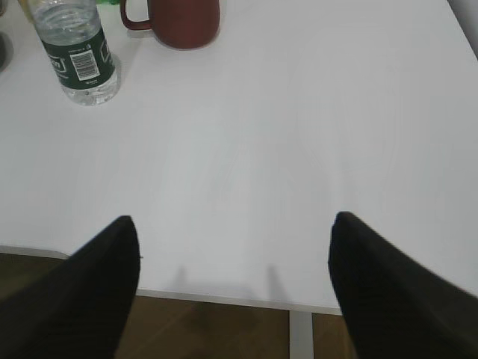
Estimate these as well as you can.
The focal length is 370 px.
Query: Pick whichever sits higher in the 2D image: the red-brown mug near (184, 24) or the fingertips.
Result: the red-brown mug near (184, 24)
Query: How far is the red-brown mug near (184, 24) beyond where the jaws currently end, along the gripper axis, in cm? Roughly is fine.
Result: approximately 30 cm
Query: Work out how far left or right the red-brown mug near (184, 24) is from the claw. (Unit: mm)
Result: 47 mm left
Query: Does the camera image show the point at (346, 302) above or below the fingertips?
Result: below
